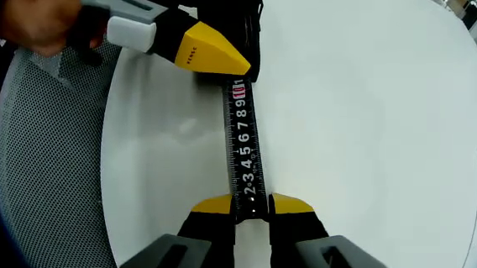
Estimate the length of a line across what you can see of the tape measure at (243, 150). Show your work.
Physical span ≈ 2.2 cm
Edges: (227, 153), (258, 149)
Apparent span = √((258 − 227)² + (153 − 149)²) = 31 px
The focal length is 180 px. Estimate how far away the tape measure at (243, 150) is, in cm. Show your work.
Depth = focal length × physical span / apparent span = 180 × 2.2 / 31 = 12.8 cm
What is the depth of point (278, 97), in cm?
15.8
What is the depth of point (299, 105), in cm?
15.4
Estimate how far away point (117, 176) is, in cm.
13.5
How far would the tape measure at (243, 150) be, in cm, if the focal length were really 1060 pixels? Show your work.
Depth = focal length × physical span / apparent span = 1060 × 2.2 / 31 = 75.2 cm
